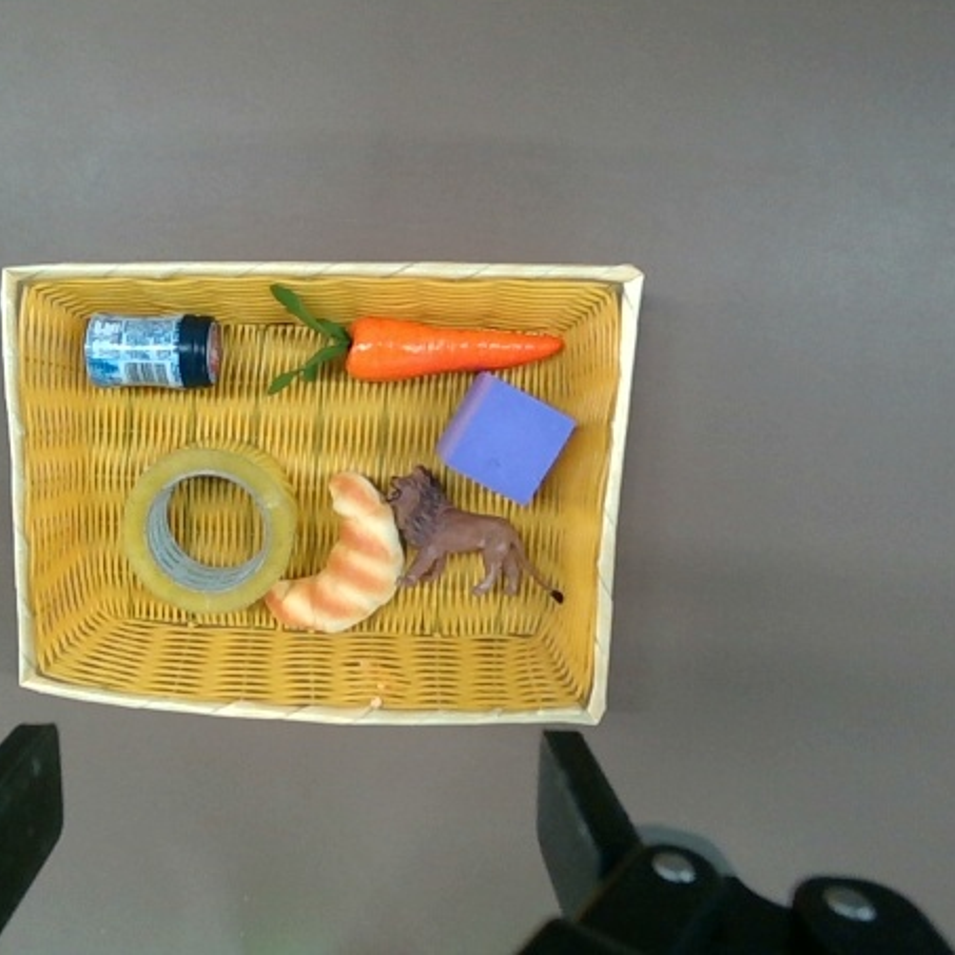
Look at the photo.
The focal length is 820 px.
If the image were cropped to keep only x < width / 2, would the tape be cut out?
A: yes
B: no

B

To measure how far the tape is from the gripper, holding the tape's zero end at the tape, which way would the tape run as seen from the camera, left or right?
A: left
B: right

B

